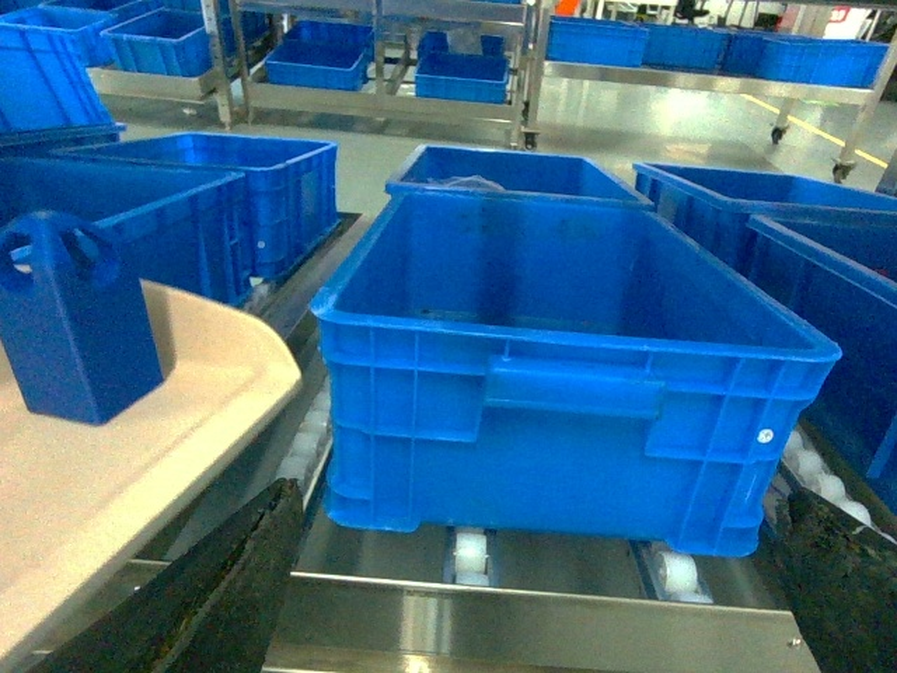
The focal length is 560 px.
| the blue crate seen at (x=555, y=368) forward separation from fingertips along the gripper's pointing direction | 18.5 cm |
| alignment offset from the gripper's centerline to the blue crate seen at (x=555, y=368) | right: 4.0 cm and down: 9.3 cm |
